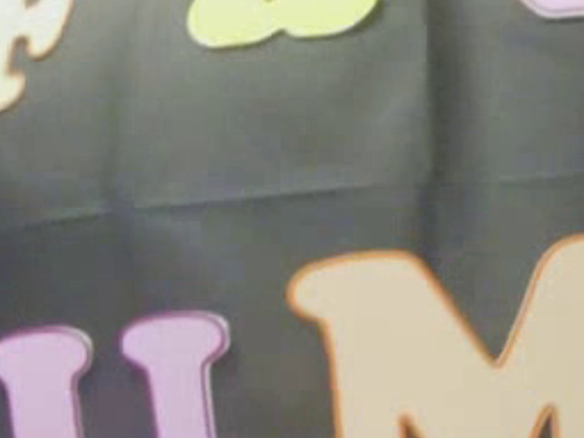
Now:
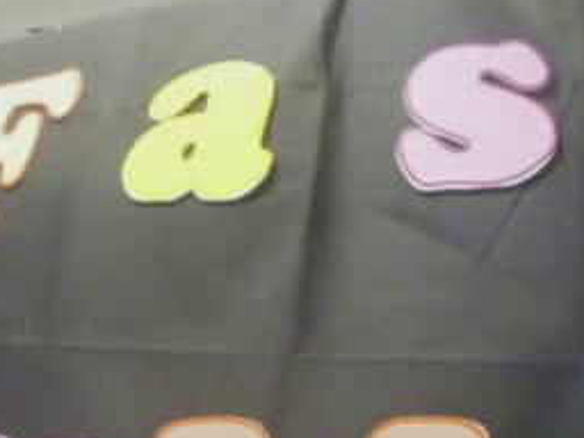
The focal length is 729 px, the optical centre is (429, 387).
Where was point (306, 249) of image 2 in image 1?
[432, 75]
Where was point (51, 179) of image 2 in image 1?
[94, 41]
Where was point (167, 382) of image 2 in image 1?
[284, 229]
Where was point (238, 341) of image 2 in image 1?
[371, 171]
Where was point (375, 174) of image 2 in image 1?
[494, 3]
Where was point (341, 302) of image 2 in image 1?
[481, 127]
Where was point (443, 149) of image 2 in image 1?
out of view
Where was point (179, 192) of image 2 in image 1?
[266, 33]
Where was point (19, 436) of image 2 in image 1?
[91, 323]
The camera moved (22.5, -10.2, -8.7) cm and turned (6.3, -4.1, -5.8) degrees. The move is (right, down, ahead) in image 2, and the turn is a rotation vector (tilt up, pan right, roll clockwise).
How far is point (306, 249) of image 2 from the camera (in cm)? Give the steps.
In image 1: (432, 75)
Lens distortion: too large to triangulate
Depth ≈ 80.3 cm
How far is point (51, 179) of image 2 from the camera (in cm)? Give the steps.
In image 1: (94, 41)
Lens distortion: too large to triangulate
Depth ≈ 88.2 cm
